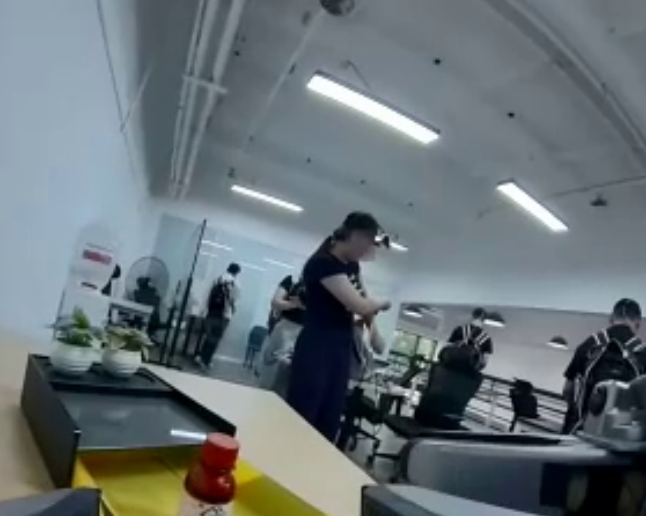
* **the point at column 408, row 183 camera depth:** 5626 mm.
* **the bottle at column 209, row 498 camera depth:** 229 mm.
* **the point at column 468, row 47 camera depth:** 3058 mm.
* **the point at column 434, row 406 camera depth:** 2868 mm.
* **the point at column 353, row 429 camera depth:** 3153 mm.
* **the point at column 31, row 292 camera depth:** 1323 mm.
